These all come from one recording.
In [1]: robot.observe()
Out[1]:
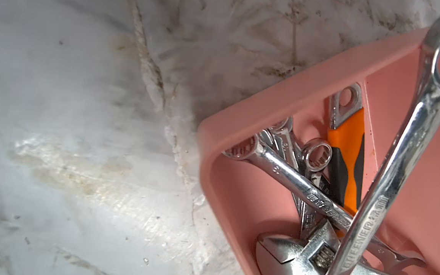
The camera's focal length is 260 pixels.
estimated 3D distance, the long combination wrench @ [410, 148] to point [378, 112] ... 81 mm
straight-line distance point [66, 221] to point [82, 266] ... 32 mm
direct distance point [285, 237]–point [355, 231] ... 57 mm
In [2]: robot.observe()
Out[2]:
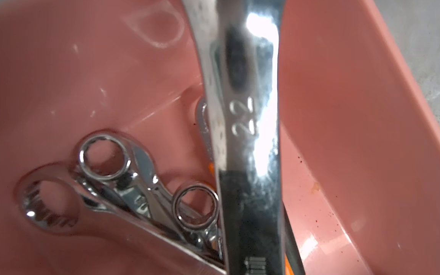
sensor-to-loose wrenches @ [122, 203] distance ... 127 mm
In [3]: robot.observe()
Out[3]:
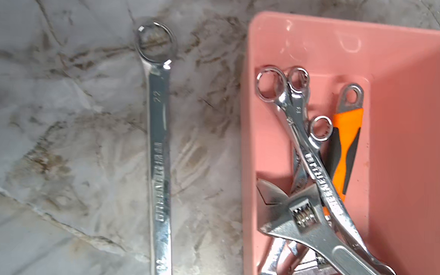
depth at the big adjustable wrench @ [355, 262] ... 190 mm
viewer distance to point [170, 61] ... 235 mm
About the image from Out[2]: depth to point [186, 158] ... 139 mm
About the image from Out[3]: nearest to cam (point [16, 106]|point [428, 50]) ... point [428, 50]
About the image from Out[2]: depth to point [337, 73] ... 91 mm
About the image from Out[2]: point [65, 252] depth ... 128 mm
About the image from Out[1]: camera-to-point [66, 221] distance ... 169 mm
